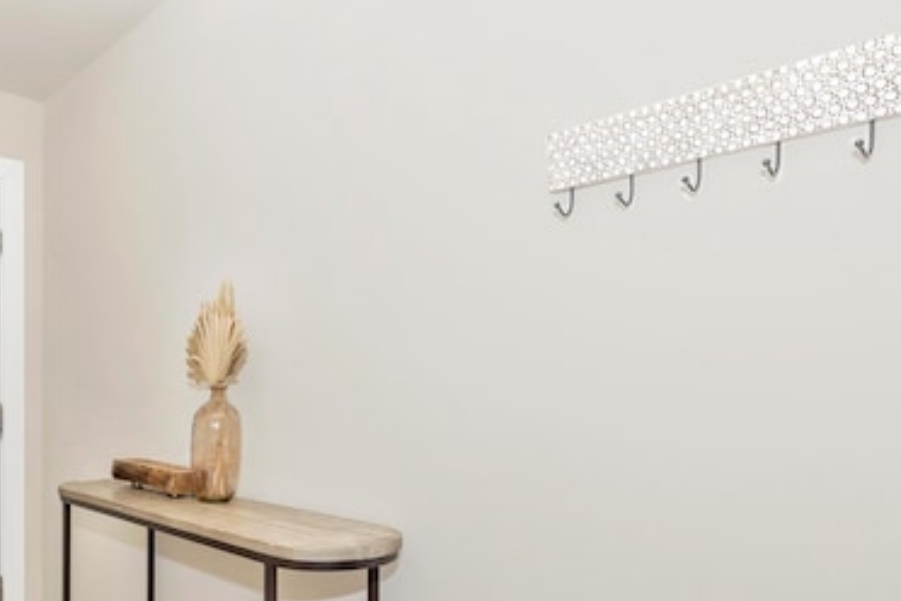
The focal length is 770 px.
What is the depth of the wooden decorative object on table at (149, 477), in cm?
200.0
